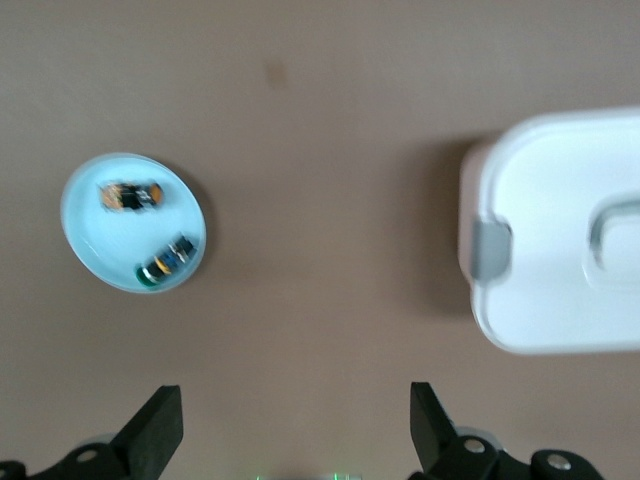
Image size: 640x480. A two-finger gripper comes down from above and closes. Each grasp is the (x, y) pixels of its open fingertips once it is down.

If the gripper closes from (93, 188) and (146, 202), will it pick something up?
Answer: No

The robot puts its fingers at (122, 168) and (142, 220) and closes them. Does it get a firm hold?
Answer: Yes

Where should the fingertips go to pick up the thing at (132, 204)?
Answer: [[126, 174], [135, 215]]

